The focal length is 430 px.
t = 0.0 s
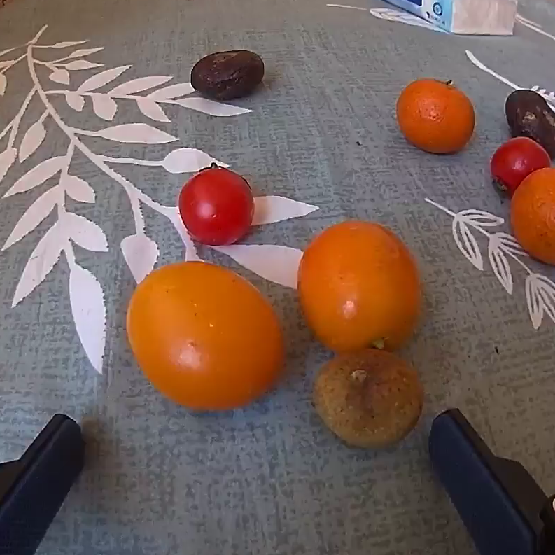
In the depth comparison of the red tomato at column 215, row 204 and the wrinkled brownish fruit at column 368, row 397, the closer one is the wrinkled brownish fruit.
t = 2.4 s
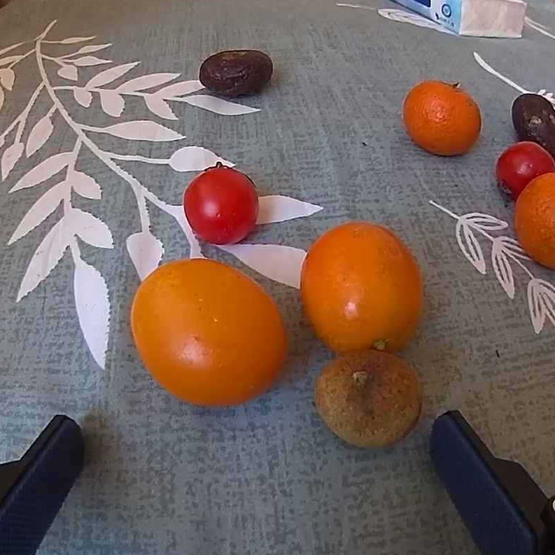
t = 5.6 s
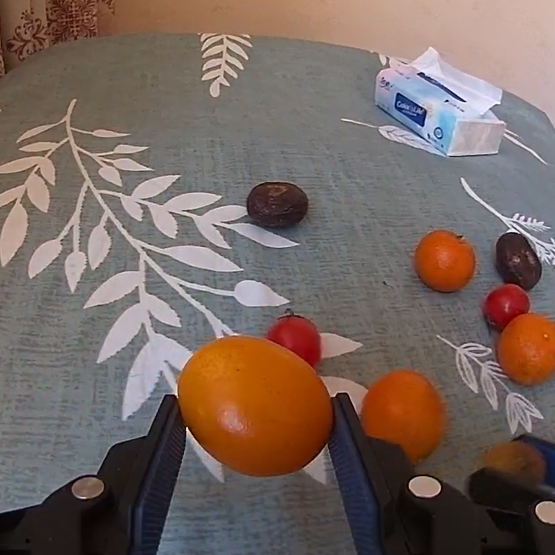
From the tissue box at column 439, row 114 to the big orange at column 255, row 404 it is 37.2 cm.
